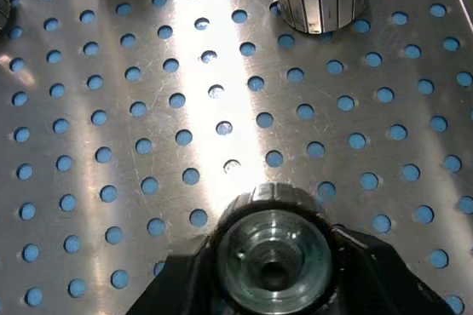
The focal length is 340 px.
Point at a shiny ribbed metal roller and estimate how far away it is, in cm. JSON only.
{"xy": [312, 12], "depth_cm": 12.5}
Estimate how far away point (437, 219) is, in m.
0.11
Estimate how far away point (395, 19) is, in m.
0.13
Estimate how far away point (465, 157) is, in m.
0.12
